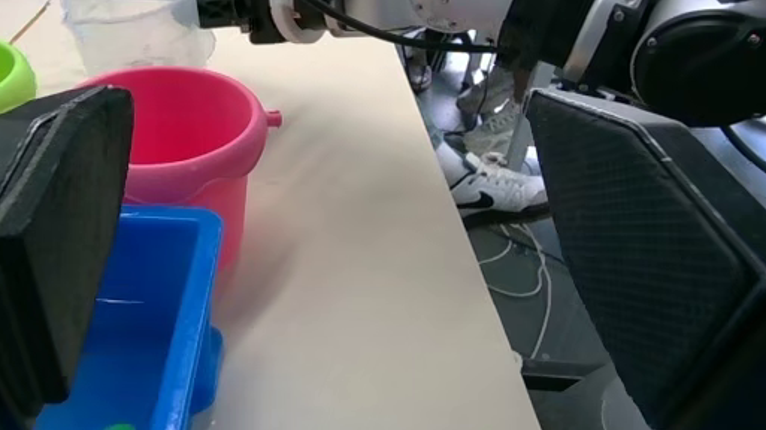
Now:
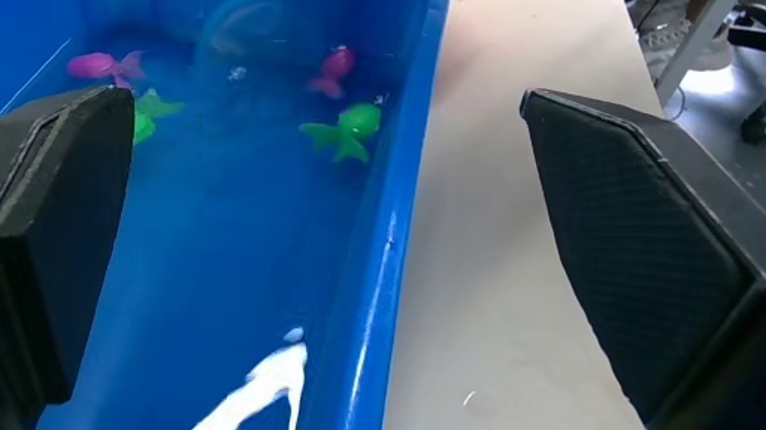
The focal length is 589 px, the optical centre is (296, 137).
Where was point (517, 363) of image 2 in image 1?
out of view
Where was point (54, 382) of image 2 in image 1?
on the gripper
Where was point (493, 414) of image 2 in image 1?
out of view
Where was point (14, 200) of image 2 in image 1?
on the gripper
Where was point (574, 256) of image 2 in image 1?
on the gripper
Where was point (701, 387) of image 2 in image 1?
on the gripper
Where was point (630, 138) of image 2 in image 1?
on the gripper
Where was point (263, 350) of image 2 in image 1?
out of view
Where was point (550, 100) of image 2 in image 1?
on the gripper
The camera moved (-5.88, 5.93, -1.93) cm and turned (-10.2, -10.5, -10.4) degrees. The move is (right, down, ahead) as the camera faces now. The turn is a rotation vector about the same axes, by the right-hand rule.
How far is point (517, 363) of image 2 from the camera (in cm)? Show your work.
Same point in image 1: out of view, so can't triangulate
Depth by eye ≈ 22.3 cm
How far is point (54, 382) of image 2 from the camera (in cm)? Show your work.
Same point in image 1: it moves with the camera, so can't triangulate
Depth by eye ≈ 6.8 cm
